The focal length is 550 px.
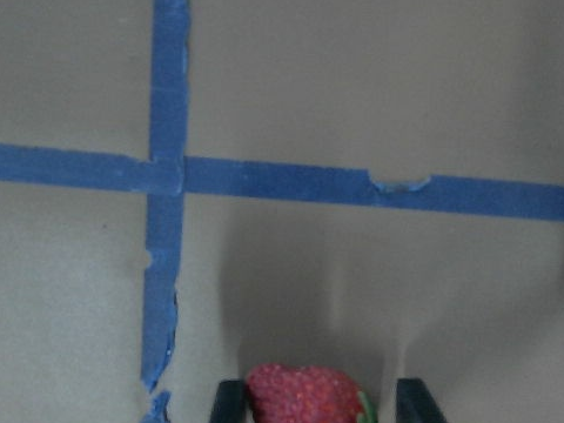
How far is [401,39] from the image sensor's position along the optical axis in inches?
5.50

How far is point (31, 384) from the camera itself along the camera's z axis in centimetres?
15.8

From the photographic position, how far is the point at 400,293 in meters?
0.152

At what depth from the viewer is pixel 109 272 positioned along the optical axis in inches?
5.96

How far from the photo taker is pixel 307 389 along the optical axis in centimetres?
13.5

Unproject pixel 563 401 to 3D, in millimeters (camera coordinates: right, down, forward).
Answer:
(82, 55, 159)

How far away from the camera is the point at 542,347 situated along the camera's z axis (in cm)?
15.6

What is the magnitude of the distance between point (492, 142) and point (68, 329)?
0.128m

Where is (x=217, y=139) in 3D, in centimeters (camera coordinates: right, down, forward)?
(-1.7, -1.9, 14.4)

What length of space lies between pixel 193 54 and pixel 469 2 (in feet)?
0.233

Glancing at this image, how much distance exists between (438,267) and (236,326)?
0.059 m

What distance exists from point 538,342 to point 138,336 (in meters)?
0.114

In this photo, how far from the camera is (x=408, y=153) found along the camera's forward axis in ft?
0.476

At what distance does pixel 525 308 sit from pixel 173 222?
0.101 meters

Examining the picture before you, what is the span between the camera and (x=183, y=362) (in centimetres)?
15.6

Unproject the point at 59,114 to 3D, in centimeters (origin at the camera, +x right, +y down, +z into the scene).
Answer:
(-5.9, -2.5, 14.3)

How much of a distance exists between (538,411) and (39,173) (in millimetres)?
157

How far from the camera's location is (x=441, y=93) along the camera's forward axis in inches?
5.60
